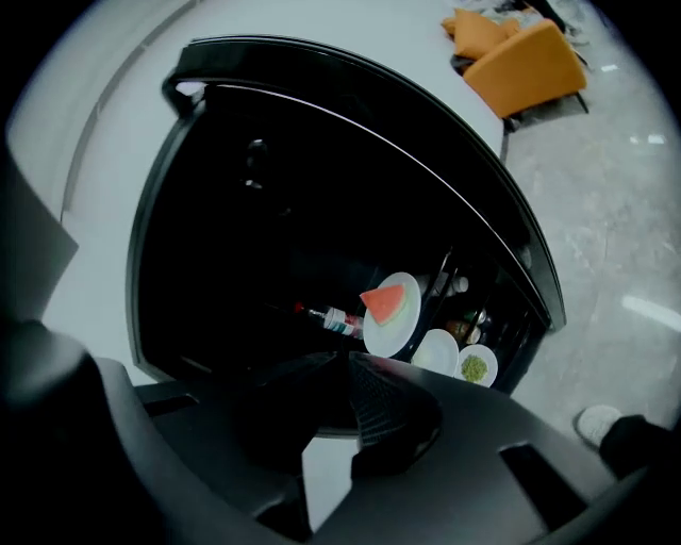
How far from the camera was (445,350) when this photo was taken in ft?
1.067

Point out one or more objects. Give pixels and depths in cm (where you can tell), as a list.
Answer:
- white dish (436,350): 34.6 cm
- open fridge (212,212)

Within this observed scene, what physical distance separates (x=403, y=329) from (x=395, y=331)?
0.59 inches

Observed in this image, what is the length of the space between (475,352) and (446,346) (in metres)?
0.193

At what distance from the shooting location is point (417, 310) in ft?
0.702

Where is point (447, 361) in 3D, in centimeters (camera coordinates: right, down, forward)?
(24.8, 20.5, 30.8)

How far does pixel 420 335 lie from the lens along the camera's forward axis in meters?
0.267

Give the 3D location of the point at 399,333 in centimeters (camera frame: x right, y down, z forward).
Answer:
(8.7, 9.0, 22.5)

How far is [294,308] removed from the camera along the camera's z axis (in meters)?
0.413

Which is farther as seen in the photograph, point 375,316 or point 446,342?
point 446,342

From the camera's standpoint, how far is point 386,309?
0.773 ft

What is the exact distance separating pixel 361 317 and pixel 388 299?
240 mm

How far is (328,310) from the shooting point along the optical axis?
430 millimetres

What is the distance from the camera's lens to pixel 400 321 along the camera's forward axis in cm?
22.9

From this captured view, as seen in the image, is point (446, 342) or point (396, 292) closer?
point (396, 292)

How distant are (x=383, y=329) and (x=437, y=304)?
0.111 metres

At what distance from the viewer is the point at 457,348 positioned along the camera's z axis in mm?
298
